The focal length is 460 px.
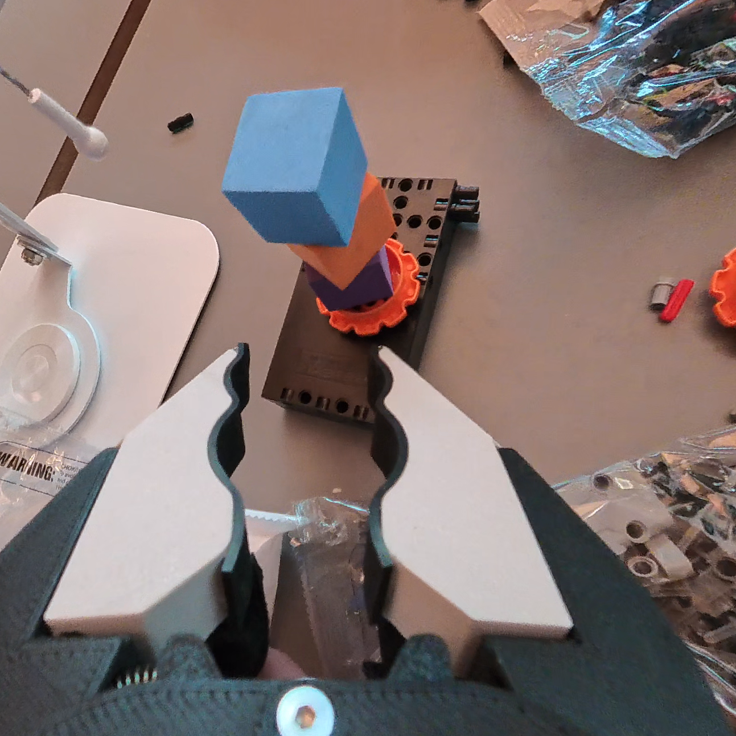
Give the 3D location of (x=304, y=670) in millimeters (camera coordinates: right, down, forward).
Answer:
(-27, 122, 174)

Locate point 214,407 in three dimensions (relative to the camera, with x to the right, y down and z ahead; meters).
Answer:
(-0.036, 0.009, 0.100)

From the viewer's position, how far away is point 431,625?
0.07m

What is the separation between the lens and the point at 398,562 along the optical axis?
0.226 feet

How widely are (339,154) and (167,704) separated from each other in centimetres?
10.6

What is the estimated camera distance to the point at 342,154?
109 millimetres

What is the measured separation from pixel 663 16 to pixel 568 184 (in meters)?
0.07

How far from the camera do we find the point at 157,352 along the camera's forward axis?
0.23m

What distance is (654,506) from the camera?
0.15 m

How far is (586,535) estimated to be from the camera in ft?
0.26

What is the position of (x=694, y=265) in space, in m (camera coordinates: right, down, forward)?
(0.116, -0.036, 0.189)

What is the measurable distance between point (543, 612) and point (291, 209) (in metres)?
0.09

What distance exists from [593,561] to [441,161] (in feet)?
0.65

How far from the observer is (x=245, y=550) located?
74 mm

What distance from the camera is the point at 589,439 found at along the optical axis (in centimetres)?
17.9

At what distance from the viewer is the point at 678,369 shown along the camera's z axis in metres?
0.18
